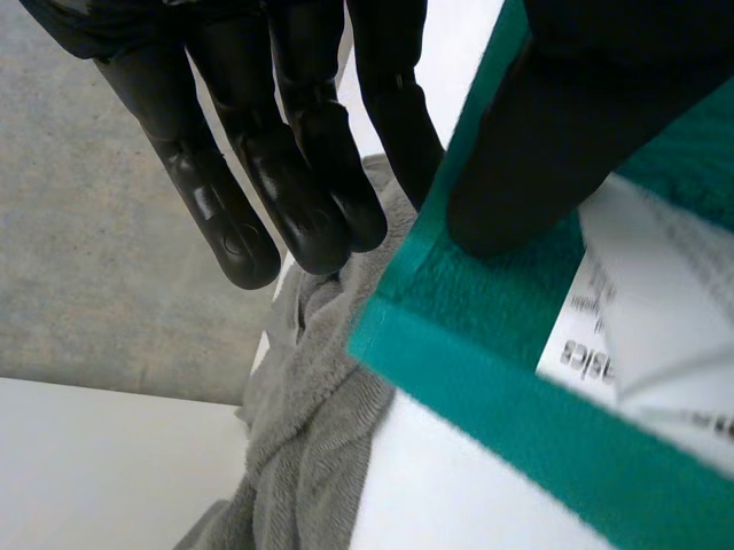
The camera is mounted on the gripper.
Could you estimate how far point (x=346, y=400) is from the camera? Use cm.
26.5
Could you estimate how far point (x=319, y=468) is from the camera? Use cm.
27.3
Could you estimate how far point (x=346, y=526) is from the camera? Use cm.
26.5
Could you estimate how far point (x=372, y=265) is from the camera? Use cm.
26.3
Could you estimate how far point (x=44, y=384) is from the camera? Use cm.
53.5
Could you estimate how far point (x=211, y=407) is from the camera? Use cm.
60.9
